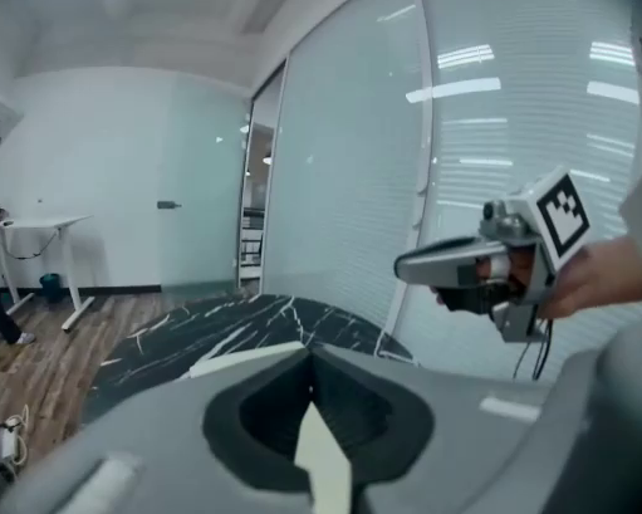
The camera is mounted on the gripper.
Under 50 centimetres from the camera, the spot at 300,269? No.
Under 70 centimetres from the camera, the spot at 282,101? No.
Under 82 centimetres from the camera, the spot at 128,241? No.
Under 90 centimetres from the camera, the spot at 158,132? No.
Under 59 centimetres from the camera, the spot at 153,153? No.
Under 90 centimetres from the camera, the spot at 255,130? No.
